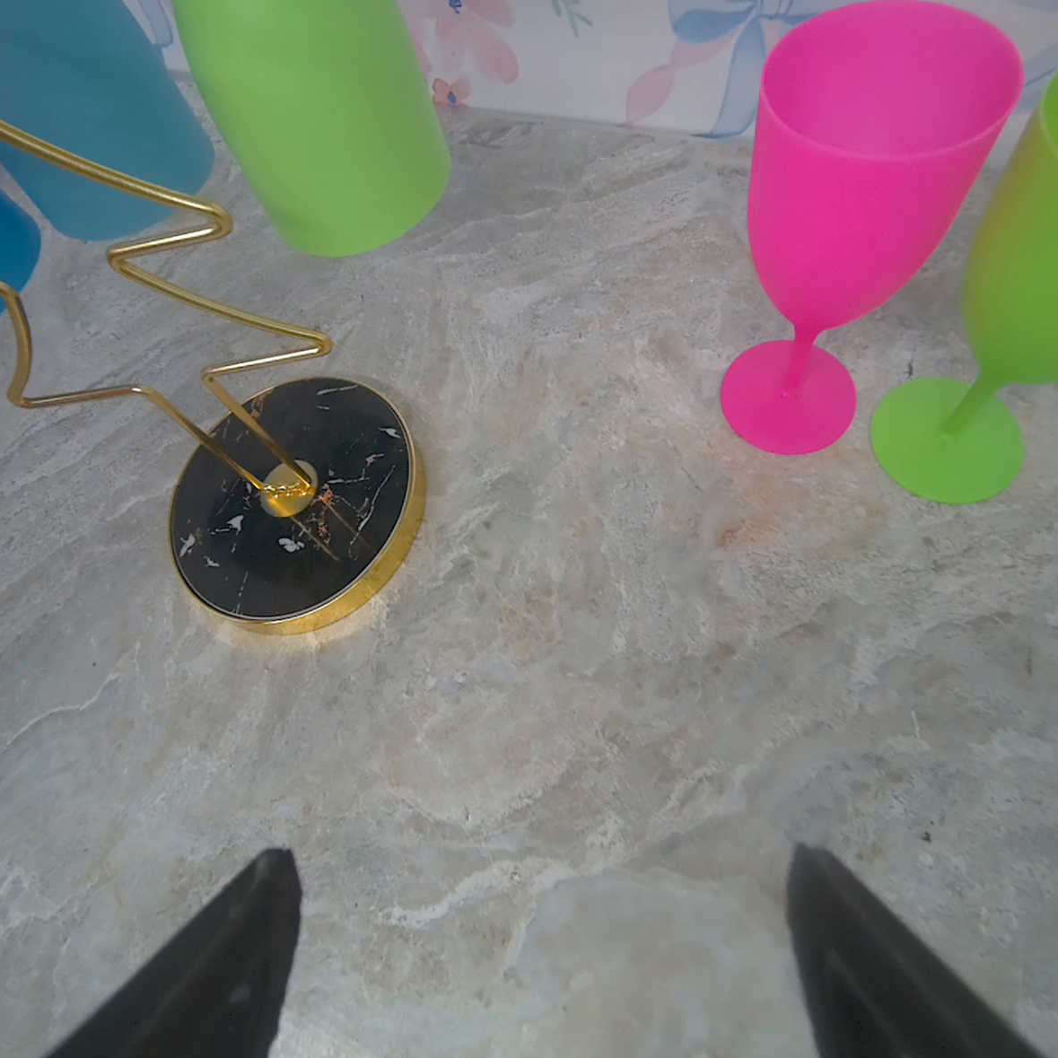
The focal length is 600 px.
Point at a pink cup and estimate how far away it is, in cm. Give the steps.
Position in the image: (896, 80)
Edges: (751, 171), (924, 261)
Apparent size = √((924 - 751)² + (261 - 171)²) = 195 px
Actual size ≈ 7.2 cm
Depth = focal length × actual size / apparent size = 600 × 7.2 / 195 = 22.2 cm
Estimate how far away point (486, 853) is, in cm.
28.5
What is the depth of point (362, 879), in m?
0.29
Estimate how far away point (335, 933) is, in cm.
28.1
